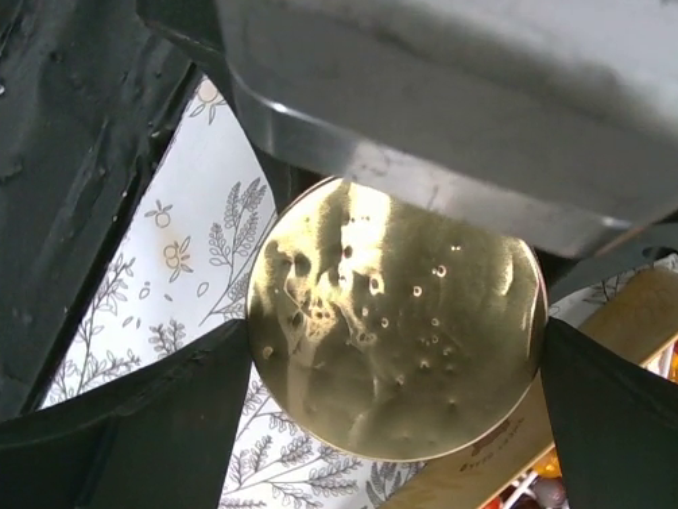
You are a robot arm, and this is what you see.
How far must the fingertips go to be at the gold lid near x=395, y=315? 1.1 centimeters
